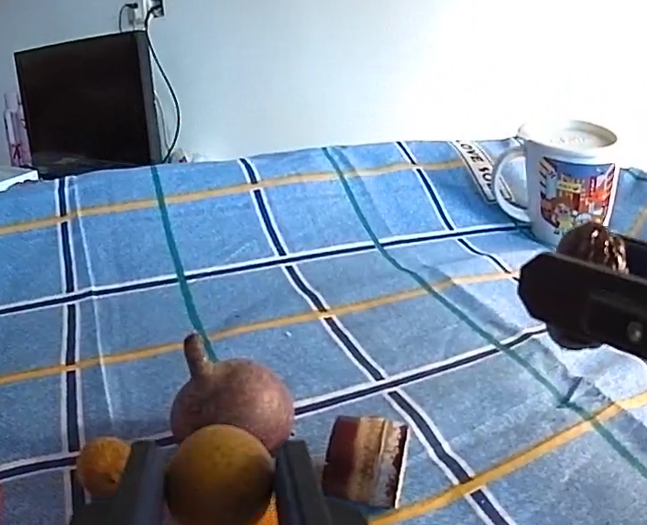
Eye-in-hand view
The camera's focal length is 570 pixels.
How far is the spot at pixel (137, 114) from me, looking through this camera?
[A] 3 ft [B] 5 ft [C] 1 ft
[B]
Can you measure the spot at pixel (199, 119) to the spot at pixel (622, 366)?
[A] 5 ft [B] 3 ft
[A]
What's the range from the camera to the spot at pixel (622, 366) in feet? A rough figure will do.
1 ft
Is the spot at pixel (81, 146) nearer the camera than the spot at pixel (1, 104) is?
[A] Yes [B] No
[A]
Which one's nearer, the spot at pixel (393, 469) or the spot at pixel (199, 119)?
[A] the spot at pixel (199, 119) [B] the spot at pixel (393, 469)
[B]
